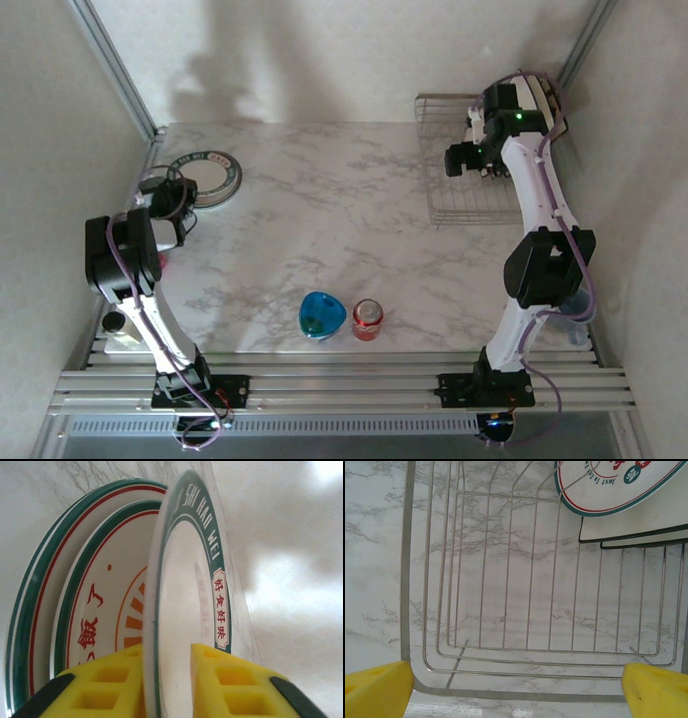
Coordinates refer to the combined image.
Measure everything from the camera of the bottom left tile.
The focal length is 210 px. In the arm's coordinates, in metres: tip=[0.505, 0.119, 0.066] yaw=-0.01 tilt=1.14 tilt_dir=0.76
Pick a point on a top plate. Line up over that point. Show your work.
Top plate: at (187, 595)
Spot straight below the gripper: (120, 648)
Offset right in the picture: about 0.041 m
Offset up in the picture: about 0.033 m
Picture right, in the arm's axes = (cos(yaw), sin(yaw)) = (cos(-0.01), sin(-0.01)) = (1.000, -0.010)
Picture up, in the arm's axes = (-sin(yaw), cos(yaw)) = (0.010, 1.000)
Move = offset right * picture right + offset up * picture up = 0.041 * (1.000, -0.010) + 0.033 * (0.010, 1.000) = (0.041, 0.033) m
Goal = tip + move = (0.505, 0.119) + (0.041, 0.033) = (0.546, 0.152) m
Distance to move = sqrt(0.041^2 + 0.033^2) = 0.053 m
Lined up already (within 0.02 m)? 0.053 >= 0.02, so no
